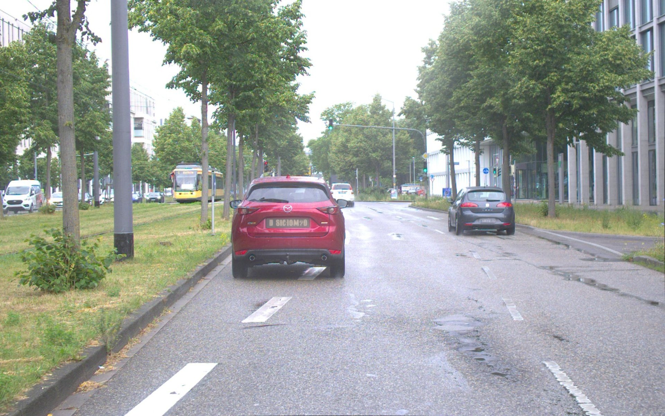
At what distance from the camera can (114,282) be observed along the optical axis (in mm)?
16262

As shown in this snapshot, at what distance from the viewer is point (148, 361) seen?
404 inches

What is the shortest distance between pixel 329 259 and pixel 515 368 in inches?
337

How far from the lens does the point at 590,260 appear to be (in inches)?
945

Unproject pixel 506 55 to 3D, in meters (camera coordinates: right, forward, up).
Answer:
(6.94, 46.73, 5.80)

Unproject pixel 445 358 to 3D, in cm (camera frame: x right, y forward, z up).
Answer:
(100, 1029, -133)

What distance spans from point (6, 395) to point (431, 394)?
9.98 feet

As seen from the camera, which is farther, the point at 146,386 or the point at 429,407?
the point at 146,386

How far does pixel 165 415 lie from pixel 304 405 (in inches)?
37.9

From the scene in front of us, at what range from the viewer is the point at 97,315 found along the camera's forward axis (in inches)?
470

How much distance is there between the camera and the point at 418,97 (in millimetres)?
77010

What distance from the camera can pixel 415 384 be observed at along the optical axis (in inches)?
357

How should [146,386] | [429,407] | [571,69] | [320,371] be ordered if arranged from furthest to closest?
[571,69] → [320,371] → [146,386] → [429,407]

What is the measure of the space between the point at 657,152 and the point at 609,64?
30501 mm

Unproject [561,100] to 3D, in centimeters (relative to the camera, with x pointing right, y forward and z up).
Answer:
(840, 4311, 373)

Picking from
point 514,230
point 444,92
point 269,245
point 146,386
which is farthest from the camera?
point 444,92

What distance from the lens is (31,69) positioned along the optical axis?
179 ft

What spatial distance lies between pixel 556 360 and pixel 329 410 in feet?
10.1

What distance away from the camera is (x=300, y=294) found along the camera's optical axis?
16283 mm

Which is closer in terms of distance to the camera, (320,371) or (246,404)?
(246,404)

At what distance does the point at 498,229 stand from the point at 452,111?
33.7 meters

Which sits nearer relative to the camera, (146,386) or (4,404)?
(4,404)

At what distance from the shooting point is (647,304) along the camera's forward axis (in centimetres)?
1498
